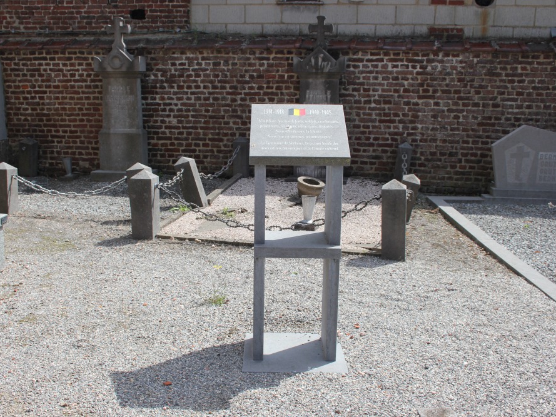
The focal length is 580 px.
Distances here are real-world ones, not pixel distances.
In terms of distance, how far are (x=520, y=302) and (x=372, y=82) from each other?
617 cm

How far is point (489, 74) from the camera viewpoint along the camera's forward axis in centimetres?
1016

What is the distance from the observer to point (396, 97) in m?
10.5

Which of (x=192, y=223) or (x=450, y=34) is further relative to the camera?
(x=450, y=34)

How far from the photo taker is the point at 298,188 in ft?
28.8

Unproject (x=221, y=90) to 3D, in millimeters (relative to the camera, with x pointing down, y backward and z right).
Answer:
(-2223, -10877, -1070)

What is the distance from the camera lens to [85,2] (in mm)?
11064

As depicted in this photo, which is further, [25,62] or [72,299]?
[25,62]

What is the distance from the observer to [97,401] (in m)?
3.49

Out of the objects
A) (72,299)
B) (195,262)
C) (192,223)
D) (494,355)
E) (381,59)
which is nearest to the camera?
(494,355)

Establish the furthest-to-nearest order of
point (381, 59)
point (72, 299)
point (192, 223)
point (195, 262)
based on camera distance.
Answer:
point (381, 59) → point (192, 223) → point (195, 262) → point (72, 299)

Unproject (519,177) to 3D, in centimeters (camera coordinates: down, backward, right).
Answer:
(-50, -947, 394)

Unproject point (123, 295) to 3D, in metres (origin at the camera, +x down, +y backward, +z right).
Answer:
(0.78, -5.15, -1.38)

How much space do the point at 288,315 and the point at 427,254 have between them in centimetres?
245

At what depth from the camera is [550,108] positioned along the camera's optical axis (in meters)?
10.2

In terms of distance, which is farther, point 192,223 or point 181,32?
point 181,32

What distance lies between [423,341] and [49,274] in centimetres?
360

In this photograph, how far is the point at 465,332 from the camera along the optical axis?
4524 mm

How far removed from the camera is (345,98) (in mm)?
10609

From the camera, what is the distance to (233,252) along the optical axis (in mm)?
6517

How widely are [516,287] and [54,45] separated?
9.26 m

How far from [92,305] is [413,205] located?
454 centimetres

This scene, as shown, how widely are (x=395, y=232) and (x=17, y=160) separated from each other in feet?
27.6
